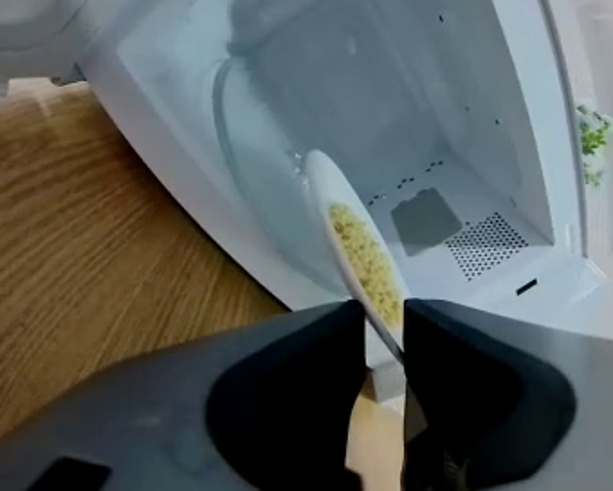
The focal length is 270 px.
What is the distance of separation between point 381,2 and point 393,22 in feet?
0.099

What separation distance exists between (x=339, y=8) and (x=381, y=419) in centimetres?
48.4

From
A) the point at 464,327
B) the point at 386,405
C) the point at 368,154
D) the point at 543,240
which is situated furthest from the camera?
the point at 368,154

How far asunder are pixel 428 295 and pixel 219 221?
188 mm

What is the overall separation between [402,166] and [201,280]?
1.073ft

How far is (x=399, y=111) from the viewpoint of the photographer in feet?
1.096

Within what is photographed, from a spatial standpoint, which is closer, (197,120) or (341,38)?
(197,120)

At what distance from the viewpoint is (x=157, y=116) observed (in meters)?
0.131

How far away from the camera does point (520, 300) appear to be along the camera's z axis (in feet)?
0.676

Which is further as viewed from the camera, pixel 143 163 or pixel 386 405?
pixel 386 405

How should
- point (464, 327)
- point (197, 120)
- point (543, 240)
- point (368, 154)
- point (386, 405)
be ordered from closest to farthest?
point (464, 327), point (197, 120), point (543, 240), point (386, 405), point (368, 154)

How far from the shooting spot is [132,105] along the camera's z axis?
12.7cm

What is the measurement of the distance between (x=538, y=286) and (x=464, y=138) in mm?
203

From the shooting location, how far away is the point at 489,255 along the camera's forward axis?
8.48 inches

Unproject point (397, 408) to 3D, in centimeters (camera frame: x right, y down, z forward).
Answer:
(8.4, 17.4, 26.9)

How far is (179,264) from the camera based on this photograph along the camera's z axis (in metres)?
0.172

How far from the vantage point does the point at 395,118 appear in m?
0.342

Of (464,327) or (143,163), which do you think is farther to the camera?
(143,163)

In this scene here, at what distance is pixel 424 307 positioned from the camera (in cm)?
9.3

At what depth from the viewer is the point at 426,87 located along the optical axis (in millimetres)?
294

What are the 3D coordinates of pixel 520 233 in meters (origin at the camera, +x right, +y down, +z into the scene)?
(0.191, -0.001, 0.202)

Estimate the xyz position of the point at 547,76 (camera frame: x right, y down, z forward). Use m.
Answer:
(0.130, -0.087, 0.092)

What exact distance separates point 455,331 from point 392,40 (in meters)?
0.354
